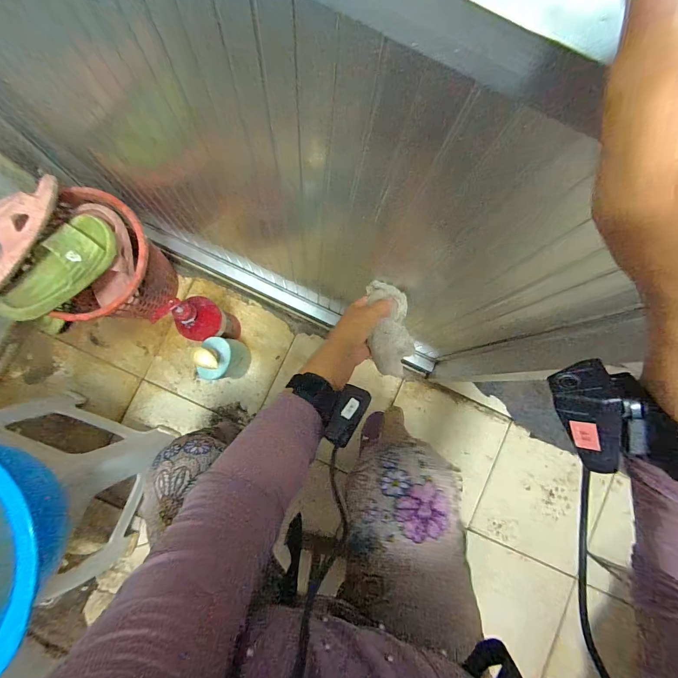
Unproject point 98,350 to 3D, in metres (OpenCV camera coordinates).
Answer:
(-0.609, 0.030, 0.855)

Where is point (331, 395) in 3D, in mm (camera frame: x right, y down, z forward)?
(-9, 69, 405)

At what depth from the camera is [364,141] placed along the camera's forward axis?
0.645 meters

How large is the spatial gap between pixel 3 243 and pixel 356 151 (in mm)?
614

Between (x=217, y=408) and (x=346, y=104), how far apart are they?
0.705 metres

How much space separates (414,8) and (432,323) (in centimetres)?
69.3

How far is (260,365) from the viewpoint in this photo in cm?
87.4

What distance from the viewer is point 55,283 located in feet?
2.078

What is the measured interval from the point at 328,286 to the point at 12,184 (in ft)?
2.373

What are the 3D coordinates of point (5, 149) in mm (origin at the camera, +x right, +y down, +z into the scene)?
(-625, -353, 646)

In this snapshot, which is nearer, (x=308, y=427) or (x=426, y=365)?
(x=308, y=427)

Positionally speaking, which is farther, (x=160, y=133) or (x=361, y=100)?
(x=160, y=133)

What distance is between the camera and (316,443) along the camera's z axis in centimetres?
38.5

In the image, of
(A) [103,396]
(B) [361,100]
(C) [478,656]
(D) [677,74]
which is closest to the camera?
(D) [677,74]

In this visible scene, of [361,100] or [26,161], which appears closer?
[361,100]

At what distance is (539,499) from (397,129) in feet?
2.997

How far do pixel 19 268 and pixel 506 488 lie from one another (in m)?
1.139

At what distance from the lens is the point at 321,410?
397 mm

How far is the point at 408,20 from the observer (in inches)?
5.49

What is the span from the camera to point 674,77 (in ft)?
0.296

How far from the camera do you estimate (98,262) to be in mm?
653

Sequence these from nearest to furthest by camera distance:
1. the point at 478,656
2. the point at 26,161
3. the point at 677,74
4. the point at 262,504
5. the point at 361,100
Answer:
the point at 677,74
the point at 262,504
the point at 478,656
the point at 361,100
the point at 26,161

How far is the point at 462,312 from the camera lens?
76.2 centimetres
